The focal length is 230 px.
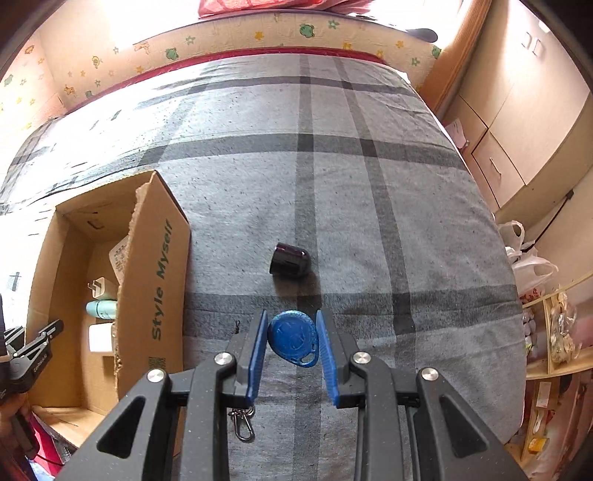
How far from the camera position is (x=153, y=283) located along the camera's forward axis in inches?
7.35

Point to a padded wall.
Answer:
(222, 40)

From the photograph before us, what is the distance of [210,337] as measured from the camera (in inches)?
9.27

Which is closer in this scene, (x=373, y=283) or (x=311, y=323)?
(x=311, y=323)

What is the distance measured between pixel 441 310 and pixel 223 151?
420 millimetres

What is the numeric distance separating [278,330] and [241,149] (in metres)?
0.346

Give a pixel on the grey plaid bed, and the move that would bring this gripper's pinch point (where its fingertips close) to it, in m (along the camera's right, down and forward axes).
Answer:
(370,222), offset (0.106, -0.084, 0.170)

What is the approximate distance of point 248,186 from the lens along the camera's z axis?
326 mm

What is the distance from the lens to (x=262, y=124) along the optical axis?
0.395 meters

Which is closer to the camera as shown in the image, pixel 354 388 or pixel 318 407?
pixel 354 388

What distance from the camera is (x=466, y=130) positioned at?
82.5cm

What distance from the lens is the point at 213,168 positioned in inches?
13.58

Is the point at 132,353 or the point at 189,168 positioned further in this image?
the point at 189,168

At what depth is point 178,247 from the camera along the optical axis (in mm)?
247

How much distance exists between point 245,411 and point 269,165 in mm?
345

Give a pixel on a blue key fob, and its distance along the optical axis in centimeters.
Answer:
[293,338], 11.0 centimeters

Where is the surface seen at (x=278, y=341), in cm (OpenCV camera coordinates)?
(-0.7, 4.3, 11.0)

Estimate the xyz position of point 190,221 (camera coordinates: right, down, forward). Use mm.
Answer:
(-143, -50, 296)

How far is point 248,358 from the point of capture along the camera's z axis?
0.077 meters

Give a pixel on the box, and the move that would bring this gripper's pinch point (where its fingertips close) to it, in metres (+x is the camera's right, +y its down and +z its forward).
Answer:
(155, 288), offset (-0.132, -0.007, 0.059)

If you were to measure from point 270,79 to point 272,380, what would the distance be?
671 millimetres
